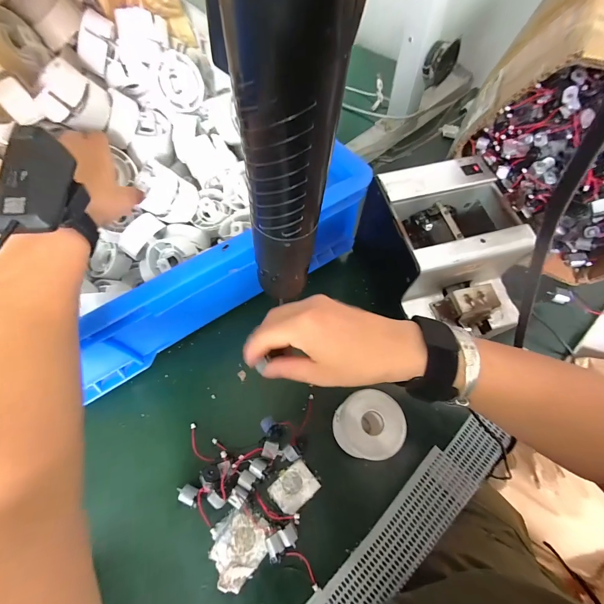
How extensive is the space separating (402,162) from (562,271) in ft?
0.996

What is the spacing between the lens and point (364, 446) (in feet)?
0.919

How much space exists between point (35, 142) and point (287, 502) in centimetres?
37.1

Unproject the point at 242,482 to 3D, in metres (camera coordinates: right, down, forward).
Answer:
(-0.063, 0.188, 0.305)

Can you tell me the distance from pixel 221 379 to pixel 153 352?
8.6 cm

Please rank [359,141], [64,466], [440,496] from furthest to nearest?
[359,141] → [440,496] → [64,466]

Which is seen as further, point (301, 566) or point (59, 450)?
point (301, 566)

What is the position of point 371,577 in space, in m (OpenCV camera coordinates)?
(0.067, 0.267, 0.284)

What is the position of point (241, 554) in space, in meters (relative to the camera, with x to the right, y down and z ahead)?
(-0.060, 0.250, 0.289)

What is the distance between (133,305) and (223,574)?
0.272 metres

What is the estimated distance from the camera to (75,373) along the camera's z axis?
0.666ft

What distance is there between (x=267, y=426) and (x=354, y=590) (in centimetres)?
17.0

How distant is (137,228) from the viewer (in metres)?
0.333

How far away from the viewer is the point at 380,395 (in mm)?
300

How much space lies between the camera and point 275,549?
0.281 m

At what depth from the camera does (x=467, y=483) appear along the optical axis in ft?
1.041

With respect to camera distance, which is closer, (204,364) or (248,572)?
(248,572)

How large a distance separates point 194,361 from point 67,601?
0.250m

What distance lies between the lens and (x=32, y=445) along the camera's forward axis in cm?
15.3

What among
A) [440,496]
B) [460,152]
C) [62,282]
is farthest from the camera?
[460,152]

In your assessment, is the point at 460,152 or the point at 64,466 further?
the point at 460,152

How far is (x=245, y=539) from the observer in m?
0.295

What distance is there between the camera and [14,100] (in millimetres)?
265
